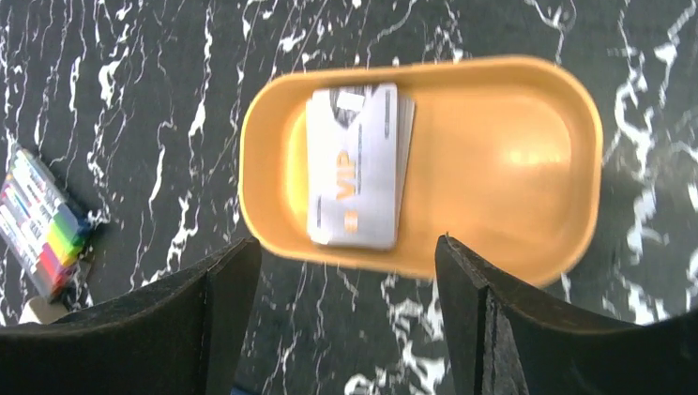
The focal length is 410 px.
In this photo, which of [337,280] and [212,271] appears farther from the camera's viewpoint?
[337,280]

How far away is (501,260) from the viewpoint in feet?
0.690

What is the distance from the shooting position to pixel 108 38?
0.377 meters

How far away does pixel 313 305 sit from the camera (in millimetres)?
278

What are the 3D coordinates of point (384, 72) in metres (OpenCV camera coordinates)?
(0.019, -0.065, 0.211)

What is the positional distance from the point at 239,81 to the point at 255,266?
198 millimetres

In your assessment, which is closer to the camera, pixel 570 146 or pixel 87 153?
pixel 570 146

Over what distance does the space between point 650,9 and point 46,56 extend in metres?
0.517

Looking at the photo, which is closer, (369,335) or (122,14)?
(369,335)

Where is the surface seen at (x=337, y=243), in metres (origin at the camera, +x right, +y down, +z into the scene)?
(-0.006, 0.027, 0.236)

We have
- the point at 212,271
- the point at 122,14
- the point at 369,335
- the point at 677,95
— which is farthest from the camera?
the point at 122,14

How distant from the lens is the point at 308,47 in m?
0.272

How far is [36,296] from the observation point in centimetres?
41.9

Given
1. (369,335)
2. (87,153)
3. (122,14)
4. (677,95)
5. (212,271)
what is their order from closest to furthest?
(212,271) < (677,95) < (369,335) < (122,14) < (87,153)

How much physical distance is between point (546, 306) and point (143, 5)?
0.395 m

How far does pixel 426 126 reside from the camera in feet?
0.756

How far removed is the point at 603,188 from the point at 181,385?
19.7 centimetres

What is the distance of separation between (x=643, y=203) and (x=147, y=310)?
207 mm

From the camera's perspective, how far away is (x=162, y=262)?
35.2 centimetres

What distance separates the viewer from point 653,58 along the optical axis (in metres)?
0.181

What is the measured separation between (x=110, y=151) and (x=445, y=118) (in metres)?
0.315

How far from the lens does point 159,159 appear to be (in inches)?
13.77

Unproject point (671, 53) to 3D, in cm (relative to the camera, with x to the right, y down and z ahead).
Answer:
(14.7, -6.6, 17.7)
